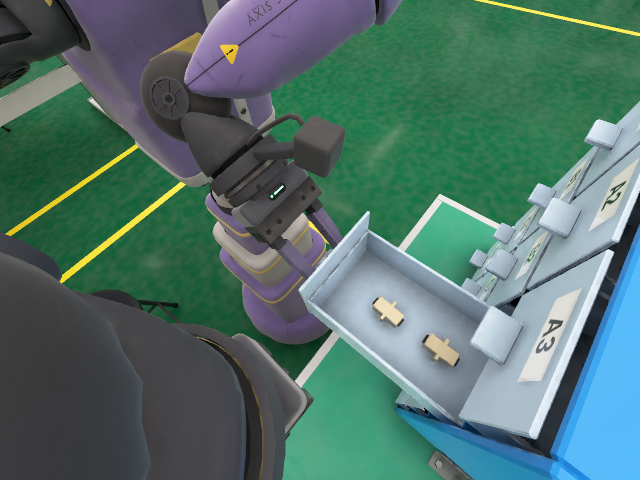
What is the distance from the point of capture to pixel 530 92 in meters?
1.82

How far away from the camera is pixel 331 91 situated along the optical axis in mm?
2007

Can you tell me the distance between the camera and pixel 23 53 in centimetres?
21.3

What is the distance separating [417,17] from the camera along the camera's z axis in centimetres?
240.5

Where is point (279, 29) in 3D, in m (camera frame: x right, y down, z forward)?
(-0.026, -0.133, 0.173)

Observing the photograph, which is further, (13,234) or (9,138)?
(9,138)

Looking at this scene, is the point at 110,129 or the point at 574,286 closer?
the point at 574,286

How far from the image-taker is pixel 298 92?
203.5cm

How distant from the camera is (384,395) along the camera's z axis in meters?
0.39

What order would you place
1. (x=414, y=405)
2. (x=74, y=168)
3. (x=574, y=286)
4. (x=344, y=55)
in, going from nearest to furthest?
1. (x=574, y=286)
2. (x=414, y=405)
3. (x=74, y=168)
4. (x=344, y=55)

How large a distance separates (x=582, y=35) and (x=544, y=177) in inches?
60.81

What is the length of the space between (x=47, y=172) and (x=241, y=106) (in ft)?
7.49

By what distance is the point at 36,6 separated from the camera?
0.664ft

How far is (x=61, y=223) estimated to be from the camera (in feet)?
5.32

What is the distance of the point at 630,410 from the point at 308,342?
1.17 metres

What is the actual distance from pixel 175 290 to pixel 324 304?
1.30 meters

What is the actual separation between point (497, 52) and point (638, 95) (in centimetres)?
90.0

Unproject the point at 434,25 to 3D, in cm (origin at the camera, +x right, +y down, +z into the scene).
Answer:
(96.8, -181.3, 231.8)

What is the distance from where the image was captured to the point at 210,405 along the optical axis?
6.1 cm

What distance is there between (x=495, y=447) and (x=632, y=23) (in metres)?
3.50

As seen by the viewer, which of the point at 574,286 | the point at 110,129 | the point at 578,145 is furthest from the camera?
the point at 110,129

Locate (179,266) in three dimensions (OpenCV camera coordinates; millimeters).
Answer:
(-725, 137, 1416)

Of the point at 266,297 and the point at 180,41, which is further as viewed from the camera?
the point at 266,297
